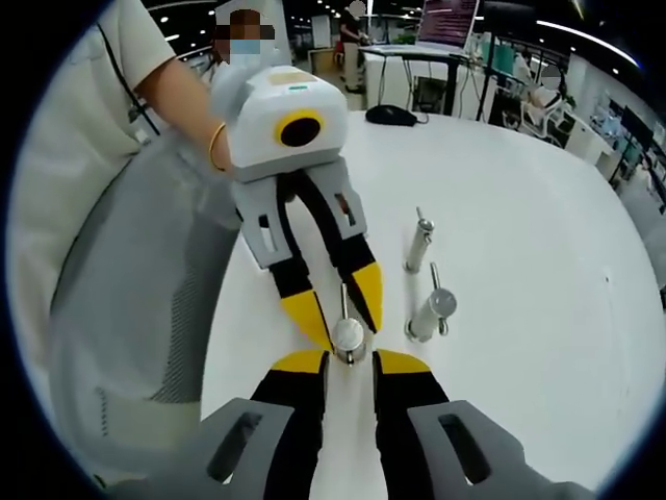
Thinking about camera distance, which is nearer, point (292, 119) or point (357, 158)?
point (292, 119)

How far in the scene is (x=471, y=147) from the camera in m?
0.345

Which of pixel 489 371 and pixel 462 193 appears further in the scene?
pixel 462 193

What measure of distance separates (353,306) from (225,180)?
24.1cm

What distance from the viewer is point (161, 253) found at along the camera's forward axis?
0.649 ft

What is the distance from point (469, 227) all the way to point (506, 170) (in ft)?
0.667

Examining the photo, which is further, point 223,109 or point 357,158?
point 357,158

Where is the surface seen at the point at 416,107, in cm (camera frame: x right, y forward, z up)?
(76.9, 185.7, 153.7)

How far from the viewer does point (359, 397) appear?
0.489 feet

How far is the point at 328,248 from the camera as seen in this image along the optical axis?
15.6 cm

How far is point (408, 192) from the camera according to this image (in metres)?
0.273

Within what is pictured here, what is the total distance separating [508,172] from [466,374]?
355mm

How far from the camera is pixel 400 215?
0.823 ft

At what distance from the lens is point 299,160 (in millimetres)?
132

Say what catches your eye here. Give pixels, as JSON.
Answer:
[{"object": "cotter pin", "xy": [343, 300]}]

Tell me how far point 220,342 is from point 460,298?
23.7 cm

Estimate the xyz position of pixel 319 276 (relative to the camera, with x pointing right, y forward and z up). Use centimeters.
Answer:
(-2.3, 21.4, -2.2)

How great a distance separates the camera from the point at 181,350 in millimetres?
204
